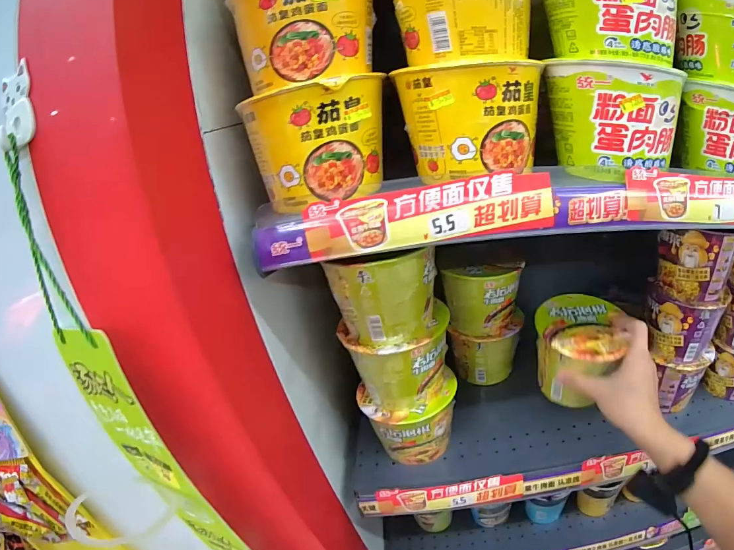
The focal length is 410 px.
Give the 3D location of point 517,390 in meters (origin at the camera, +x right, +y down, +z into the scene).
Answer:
(0.266, 0.204, 0.664)

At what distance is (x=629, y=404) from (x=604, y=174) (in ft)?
0.824

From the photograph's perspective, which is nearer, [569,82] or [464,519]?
[569,82]

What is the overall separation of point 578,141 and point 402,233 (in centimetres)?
17.6

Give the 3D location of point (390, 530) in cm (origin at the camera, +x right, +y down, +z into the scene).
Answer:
(2.9, 52.6, 72.2)

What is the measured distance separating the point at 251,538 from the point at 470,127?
1.696 ft

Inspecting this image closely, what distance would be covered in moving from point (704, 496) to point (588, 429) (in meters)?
0.244

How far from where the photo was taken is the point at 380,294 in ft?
1.350

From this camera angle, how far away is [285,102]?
29.1cm

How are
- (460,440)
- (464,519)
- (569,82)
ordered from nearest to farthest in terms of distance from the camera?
(569,82), (460,440), (464,519)

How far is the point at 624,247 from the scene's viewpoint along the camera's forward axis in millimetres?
1150

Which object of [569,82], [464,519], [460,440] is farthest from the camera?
[464,519]

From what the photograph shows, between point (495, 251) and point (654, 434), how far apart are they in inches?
14.22

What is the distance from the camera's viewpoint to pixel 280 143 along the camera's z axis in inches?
12.22

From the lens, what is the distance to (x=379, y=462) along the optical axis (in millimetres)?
537

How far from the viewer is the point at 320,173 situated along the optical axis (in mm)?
320

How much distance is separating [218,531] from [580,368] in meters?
0.446

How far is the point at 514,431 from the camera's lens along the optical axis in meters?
0.533

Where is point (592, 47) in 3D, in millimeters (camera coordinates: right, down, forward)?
(172, -201, 262)

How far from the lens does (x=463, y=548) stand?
62.3cm

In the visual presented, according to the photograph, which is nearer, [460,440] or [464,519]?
[460,440]

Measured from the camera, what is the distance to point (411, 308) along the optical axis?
43.4cm
